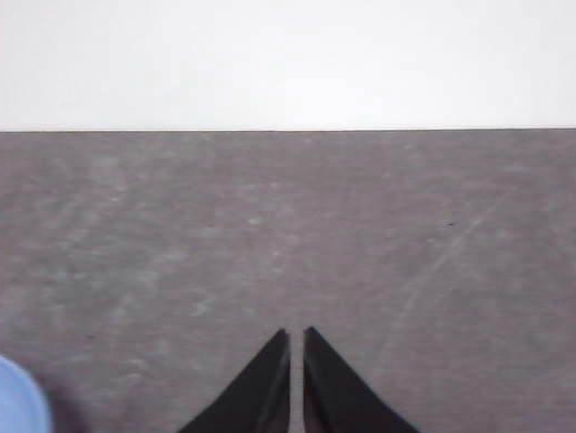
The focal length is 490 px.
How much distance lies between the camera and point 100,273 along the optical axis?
1.312 feet

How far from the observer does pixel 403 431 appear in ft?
0.250

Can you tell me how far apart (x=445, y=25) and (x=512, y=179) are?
0.757 feet

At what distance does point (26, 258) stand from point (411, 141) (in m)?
0.487

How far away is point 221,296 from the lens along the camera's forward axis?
14.58 inches

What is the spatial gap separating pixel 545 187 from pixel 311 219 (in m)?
0.266

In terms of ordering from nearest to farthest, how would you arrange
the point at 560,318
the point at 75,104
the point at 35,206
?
the point at 560,318 → the point at 35,206 → the point at 75,104

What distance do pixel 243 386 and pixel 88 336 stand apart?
276 millimetres

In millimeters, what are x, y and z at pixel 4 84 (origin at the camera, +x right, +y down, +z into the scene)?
(-388, -182, 692)

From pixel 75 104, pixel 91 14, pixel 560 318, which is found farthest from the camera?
pixel 75 104

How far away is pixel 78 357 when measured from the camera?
315 millimetres

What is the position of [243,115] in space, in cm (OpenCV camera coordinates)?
(-6.4, -14.3, 70.9)

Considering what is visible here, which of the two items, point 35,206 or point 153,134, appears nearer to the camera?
point 35,206

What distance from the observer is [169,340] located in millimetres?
328

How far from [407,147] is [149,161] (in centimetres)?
33.1

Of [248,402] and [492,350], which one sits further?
[492,350]

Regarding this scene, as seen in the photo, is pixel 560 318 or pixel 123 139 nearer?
pixel 560 318

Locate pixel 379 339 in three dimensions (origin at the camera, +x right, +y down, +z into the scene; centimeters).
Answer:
(6.1, 8.2, 32.7)

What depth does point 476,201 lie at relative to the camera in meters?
0.509

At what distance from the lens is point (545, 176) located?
56.6cm

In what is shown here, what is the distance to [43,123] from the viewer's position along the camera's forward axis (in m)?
0.718

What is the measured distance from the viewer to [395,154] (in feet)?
2.072

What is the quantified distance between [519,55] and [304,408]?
2.232ft
